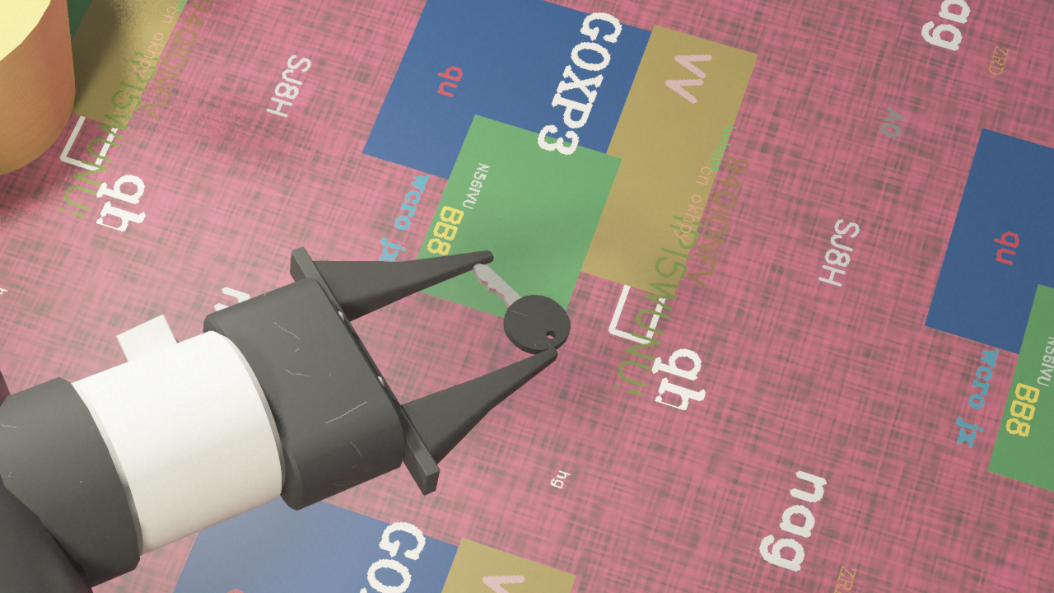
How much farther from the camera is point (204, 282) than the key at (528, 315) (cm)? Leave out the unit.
21.5
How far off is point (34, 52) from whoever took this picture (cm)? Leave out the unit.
98.1
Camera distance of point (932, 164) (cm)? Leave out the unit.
107.0
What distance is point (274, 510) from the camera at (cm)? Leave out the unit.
99.8
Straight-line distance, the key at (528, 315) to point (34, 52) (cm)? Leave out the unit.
31.0
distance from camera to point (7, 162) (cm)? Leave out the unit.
106.3
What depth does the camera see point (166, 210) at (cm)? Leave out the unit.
106.6
